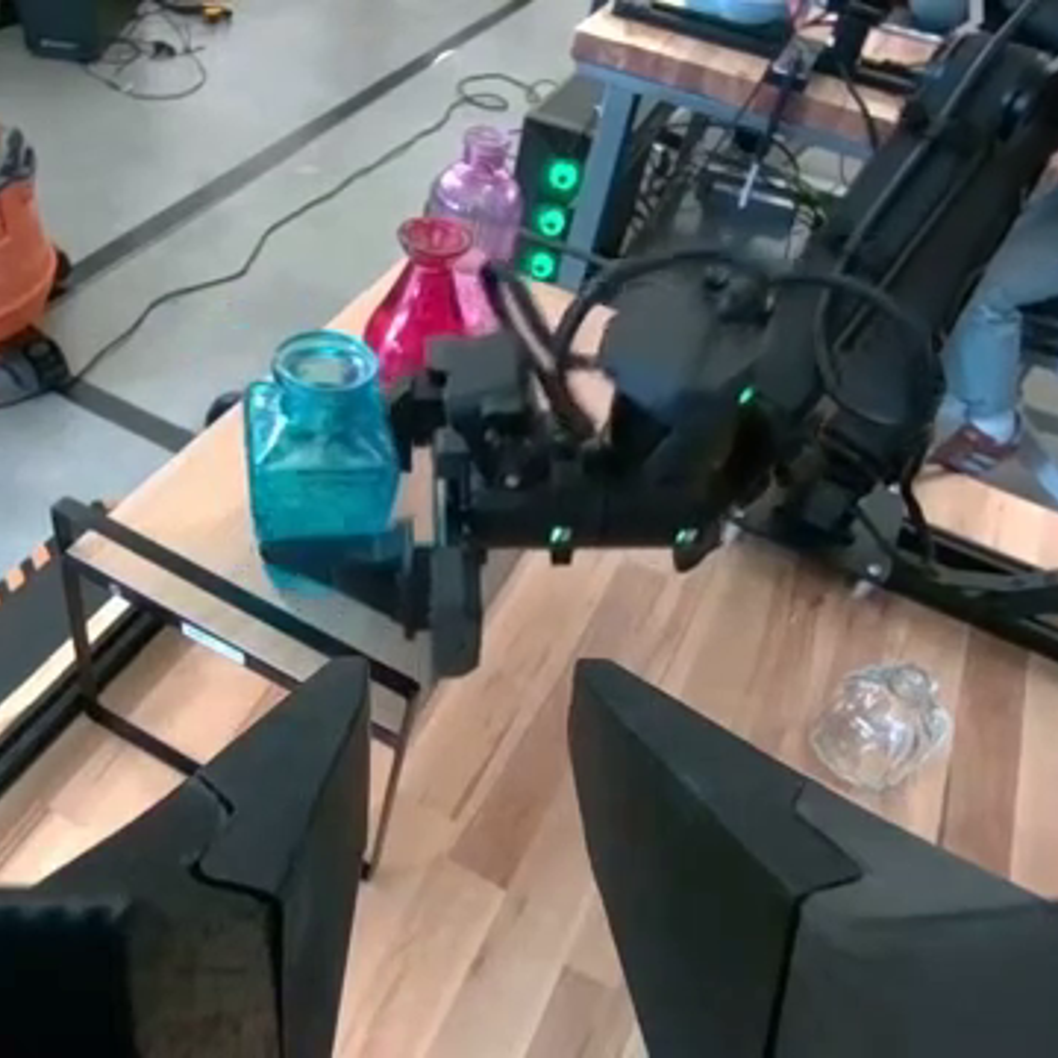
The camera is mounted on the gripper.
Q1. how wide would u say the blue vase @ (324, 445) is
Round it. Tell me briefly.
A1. The true width of the blue vase @ (324, 445) is 6cm.

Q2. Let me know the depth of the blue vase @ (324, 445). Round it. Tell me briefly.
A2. The blue vase @ (324, 445) is at a depth of 42cm.

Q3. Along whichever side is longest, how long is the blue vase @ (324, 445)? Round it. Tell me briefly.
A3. The longest visible dimension of the blue vase @ (324, 445) is 9cm.

